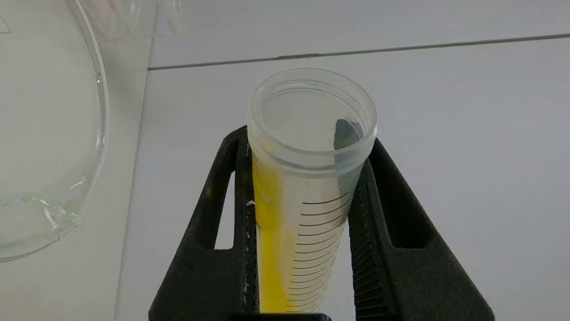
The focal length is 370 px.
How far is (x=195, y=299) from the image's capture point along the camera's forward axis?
71 mm

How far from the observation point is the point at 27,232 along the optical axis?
0.215m

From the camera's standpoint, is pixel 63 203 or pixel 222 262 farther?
pixel 63 203

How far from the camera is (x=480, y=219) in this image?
1.079 ft

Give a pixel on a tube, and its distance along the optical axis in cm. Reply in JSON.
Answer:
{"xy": [304, 193], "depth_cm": 10.0}

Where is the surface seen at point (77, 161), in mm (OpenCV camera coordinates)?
(-159, 0, 272)

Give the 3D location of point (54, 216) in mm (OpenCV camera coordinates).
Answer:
(-157, 38, 241)

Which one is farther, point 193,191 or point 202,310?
point 193,191

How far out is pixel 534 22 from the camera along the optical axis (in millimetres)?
384

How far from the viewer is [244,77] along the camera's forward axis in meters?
0.393

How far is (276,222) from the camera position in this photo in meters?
0.112

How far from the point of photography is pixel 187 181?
357 millimetres

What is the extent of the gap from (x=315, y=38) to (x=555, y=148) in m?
0.253

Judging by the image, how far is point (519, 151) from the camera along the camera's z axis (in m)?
0.346

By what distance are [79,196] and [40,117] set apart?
67mm

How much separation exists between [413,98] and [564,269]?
0.191 meters

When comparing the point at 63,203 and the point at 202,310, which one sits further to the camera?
the point at 63,203

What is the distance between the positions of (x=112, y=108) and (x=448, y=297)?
0.332 metres
